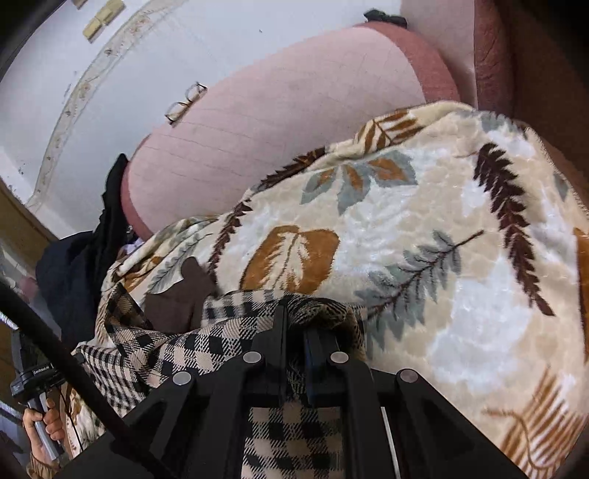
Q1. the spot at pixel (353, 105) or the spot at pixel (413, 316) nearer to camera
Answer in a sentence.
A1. Comparing the spot at pixel (353, 105) and the spot at pixel (413, 316), the smaller distance from the camera belongs to the spot at pixel (413, 316).

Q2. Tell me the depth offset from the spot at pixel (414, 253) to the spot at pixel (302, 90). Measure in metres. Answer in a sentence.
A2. From the camera, the spot at pixel (302, 90) is more distant than the spot at pixel (414, 253) by 0.09 meters.

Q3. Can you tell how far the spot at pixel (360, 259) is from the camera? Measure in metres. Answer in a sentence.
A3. From the lens, the spot at pixel (360, 259) is about 0.23 meters away.

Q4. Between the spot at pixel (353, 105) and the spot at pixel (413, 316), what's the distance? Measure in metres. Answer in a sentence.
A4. In the real scene, the spot at pixel (353, 105) and the spot at pixel (413, 316) are separated by 0.31 meters, point to point.

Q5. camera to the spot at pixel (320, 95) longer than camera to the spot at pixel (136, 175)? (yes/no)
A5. no

